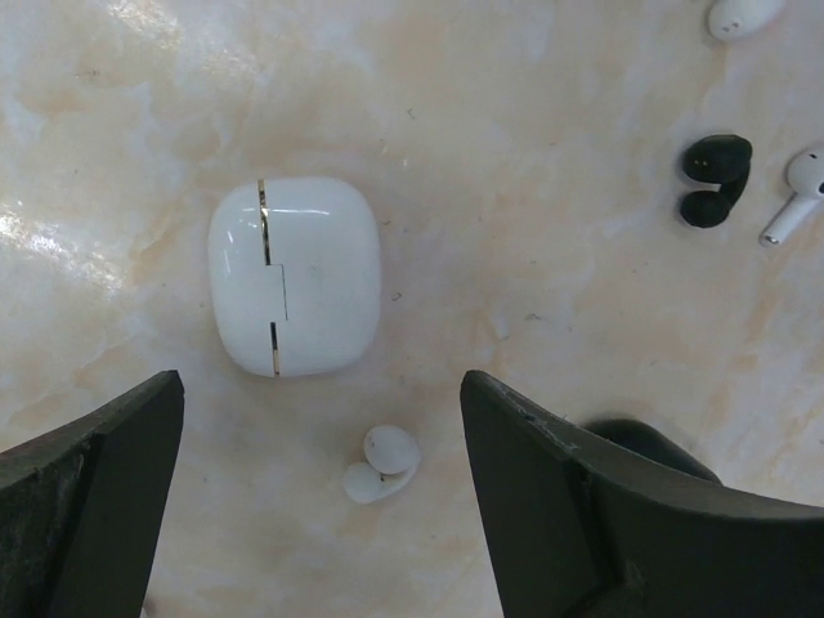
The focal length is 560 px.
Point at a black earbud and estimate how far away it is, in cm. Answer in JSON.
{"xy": [716, 157], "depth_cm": 16.0}
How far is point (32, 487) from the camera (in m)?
0.076
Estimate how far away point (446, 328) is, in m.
0.176
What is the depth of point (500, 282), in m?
0.174
